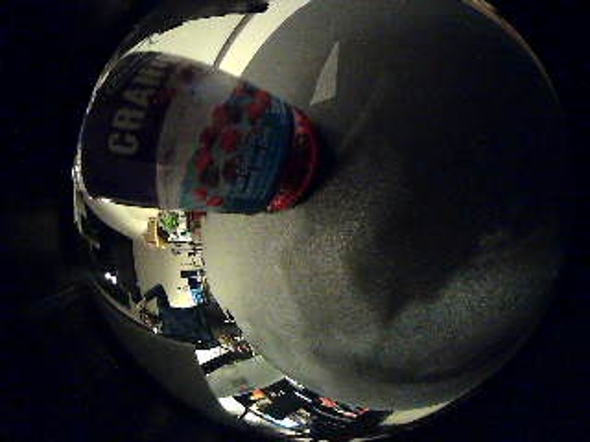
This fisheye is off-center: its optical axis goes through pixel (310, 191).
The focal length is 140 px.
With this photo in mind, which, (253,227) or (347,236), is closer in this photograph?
(347,236)

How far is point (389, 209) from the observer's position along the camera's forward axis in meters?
0.050

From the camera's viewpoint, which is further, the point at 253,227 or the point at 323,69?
the point at 253,227

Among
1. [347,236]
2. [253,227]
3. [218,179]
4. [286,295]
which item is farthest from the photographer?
[253,227]

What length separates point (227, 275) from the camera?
17.4 centimetres

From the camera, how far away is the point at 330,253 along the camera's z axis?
6.5cm

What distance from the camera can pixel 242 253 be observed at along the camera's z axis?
0.136 meters

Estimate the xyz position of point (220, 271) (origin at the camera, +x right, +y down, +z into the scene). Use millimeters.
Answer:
(-202, 162, 208)

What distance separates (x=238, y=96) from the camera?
0.122ft

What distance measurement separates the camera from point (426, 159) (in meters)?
0.043

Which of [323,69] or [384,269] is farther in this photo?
[323,69]

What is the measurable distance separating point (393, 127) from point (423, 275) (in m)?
0.059

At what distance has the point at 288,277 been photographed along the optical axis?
0.271 ft

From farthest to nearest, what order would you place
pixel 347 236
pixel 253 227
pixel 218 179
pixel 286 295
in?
pixel 253 227
pixel 286 295
pixel 347 236
pixel 218 179

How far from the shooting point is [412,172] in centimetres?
4.6

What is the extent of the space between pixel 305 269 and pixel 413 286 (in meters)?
0.057

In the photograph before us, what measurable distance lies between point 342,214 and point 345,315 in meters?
0.053

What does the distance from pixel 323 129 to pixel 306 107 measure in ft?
0.093

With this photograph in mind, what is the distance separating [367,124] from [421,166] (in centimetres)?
3.0

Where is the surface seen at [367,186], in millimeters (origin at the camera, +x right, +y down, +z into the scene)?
(19, -1, 57)

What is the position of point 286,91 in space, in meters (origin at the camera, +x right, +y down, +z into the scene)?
(-0.036, -0.096, 0.117)

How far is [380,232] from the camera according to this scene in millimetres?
51

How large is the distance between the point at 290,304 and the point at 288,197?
0.254 feet
